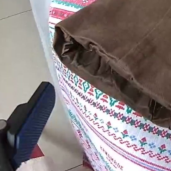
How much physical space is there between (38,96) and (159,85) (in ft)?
0.289

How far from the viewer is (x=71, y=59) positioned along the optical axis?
0.588ft

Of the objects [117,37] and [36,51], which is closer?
[117,37]

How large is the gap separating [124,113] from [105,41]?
67mm

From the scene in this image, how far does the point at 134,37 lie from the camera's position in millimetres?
159

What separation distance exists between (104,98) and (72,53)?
51mm

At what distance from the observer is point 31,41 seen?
649mm

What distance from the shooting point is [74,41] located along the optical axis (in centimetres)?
16.5

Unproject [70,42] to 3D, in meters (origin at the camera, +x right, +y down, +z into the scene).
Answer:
(-0.014, -0.037, 0.168)

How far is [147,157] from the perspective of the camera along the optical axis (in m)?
0.161

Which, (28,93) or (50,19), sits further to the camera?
(28,93)

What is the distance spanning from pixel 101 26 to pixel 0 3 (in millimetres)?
707

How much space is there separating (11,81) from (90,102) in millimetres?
467

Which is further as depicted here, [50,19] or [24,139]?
[50,19]

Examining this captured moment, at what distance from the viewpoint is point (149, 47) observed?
154mm

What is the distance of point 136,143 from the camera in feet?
0.548

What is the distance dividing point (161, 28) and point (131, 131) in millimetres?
100

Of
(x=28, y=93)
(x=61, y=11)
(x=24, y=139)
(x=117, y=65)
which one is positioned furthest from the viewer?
(x=28, y=93)

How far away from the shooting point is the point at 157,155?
15.7 cm

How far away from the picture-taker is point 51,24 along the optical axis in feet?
0.777

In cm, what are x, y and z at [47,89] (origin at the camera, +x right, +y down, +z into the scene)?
(-2.2, 0.3, 11.0)

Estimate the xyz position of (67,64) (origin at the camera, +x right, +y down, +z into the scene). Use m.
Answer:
(-0.017, -0.019, 0.181)

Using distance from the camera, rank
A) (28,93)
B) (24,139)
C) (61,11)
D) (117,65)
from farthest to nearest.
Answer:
(28,93) → (61,11) → (117,65) → (24,139)
